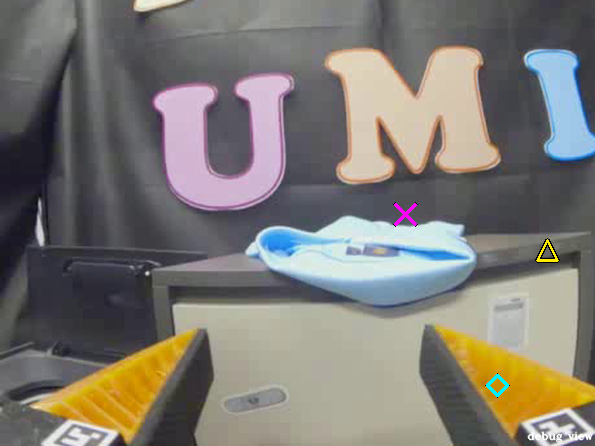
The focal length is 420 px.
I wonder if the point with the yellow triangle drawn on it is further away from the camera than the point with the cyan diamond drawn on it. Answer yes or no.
Yes.
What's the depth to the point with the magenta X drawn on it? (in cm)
Around 79.2 cm.
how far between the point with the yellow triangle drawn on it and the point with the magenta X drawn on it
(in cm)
Around 50.9 cm.
